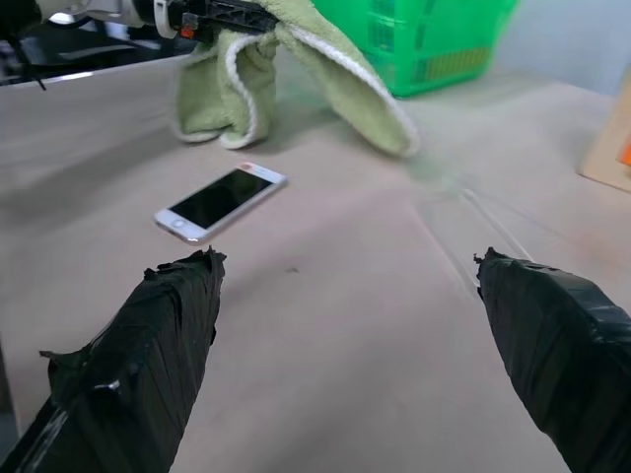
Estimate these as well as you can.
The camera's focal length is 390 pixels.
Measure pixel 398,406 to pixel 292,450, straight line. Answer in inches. Just about 2.3 inches.
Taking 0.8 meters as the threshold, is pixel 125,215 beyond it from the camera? Nope.
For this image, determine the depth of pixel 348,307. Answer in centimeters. 25.4 centimeters or so.
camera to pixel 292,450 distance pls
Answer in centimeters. It's roughly 18.7 centimeters from the lens.
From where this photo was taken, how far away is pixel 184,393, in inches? 2.9 inches from the camera.
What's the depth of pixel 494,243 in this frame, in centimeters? I'd estimate 30.0 centimeters.
